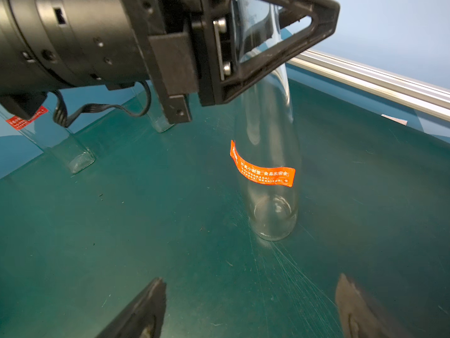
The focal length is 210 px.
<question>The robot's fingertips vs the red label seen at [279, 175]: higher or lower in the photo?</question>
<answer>Lower</answer>
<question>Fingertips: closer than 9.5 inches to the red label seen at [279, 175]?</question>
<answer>Yep</answer>
